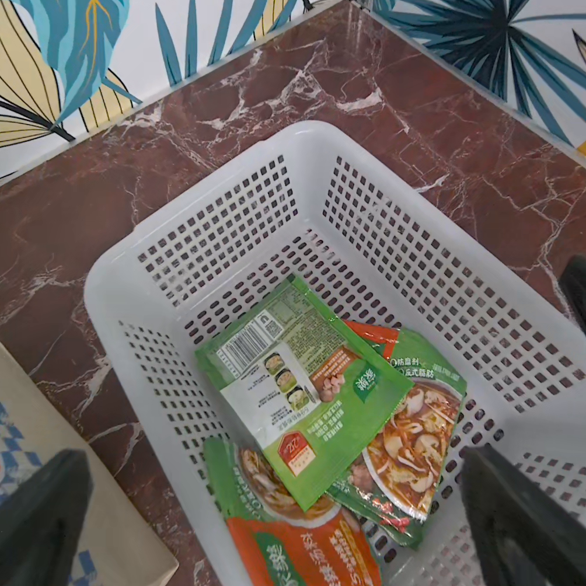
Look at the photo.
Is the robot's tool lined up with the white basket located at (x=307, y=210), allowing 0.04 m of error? nope
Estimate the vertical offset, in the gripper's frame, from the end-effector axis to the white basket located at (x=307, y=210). 0.081 m down
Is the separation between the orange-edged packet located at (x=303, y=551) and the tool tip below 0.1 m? nope
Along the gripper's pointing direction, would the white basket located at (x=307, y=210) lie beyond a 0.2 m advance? yep
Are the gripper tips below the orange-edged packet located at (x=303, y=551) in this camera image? nope
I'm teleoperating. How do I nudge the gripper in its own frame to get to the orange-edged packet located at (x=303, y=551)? 0.019 m to the right / 0.197 m down / 0.081 m forward
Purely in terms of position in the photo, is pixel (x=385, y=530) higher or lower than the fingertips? lower
